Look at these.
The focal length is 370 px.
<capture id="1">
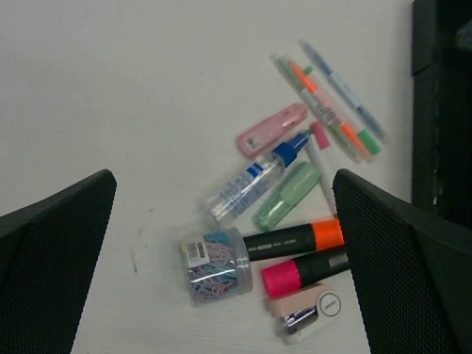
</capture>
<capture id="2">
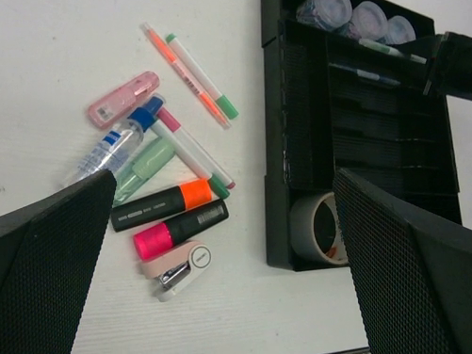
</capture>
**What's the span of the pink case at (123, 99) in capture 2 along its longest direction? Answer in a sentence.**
The actual length of the pink case at (123, 99) in capture 2 is close to 3.4 inches.

